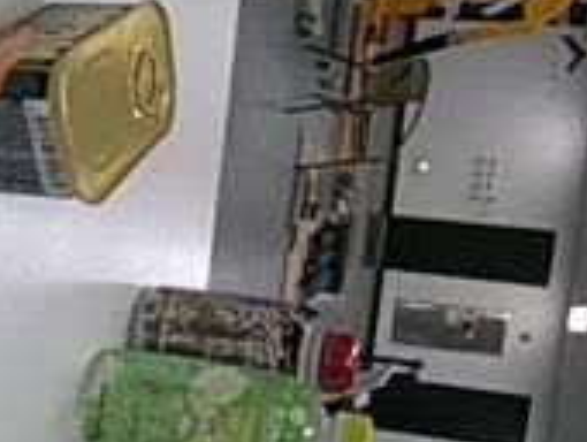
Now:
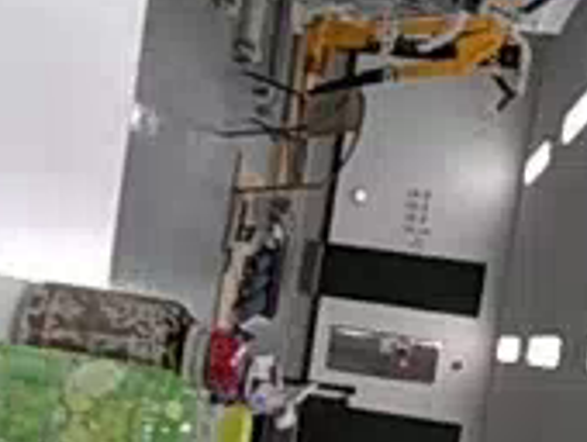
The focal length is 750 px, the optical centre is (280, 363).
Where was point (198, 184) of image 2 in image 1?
[264, 164]
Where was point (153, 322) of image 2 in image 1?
[269, 325]
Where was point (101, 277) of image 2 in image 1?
[203, 276]
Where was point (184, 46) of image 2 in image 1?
[246, 23]
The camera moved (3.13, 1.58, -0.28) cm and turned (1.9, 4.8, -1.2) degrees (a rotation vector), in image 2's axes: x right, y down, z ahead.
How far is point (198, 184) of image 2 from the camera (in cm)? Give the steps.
Match in image 1: (264, 164)
Lens distortion: small
Corrected for the turn = (264, 164) rotated by (-1.9, -4.8, 1.2) degrees = (205, 189)
Shift in x = 205 − 198 = 7 px, too small to triangulate
Depth by eye ≈ 394.8 cm
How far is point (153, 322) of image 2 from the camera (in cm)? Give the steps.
Match in image 1: (269, 325)
Lens distortion: small
Corrected for the turn = (269, 325) rotated by (-1.9, -4.8, 1.2) degrees = (207, 349)
Shift in x = 207 − 153 = 54 px
Pixels from centre = 207 − 280 = -73 px
Depth = (focal length × move right − pixels from centre × move ahead) / shift = (750 × 3.13 − (-73) × (-0.28)) / 54 = (2347.5 − 20.44) / 54 = 2327.06 / 54 = 43.1 cm
